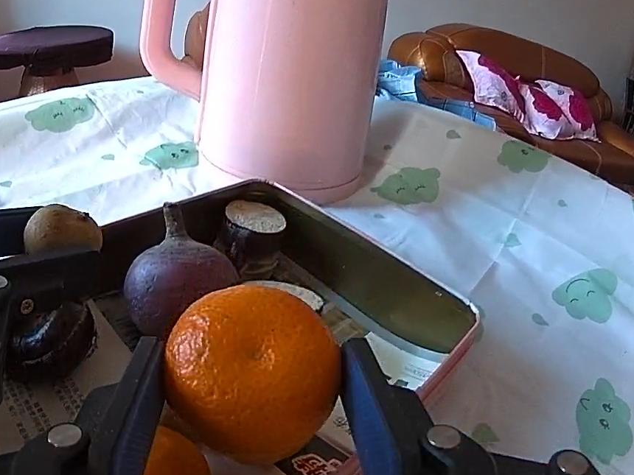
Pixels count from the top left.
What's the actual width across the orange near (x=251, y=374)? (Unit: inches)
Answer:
1.8in
